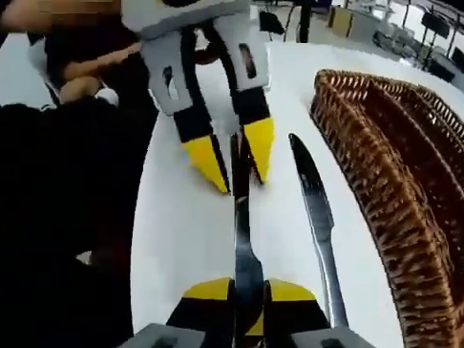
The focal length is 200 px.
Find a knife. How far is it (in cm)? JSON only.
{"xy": [248, 268], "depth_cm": 12.8}
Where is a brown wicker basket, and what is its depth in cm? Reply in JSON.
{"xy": [399, 163], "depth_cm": 16.7}
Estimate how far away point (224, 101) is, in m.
0.24
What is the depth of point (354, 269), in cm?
12.1
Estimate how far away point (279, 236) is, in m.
0.14
